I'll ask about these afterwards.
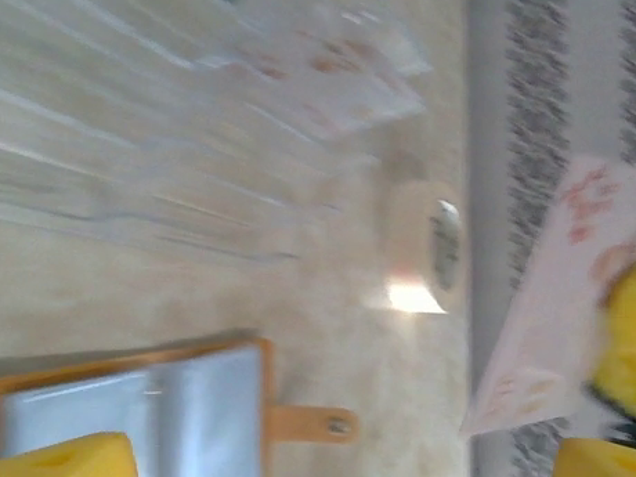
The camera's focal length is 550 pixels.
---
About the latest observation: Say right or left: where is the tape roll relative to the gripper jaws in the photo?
right
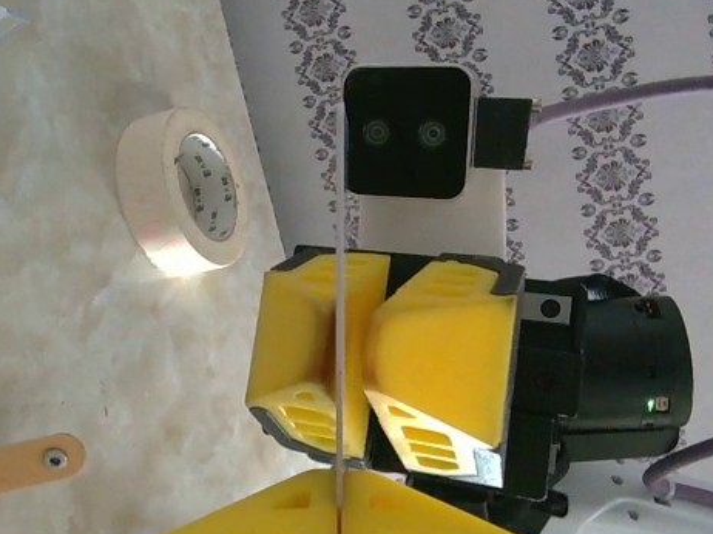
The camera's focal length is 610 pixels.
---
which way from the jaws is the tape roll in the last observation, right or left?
left
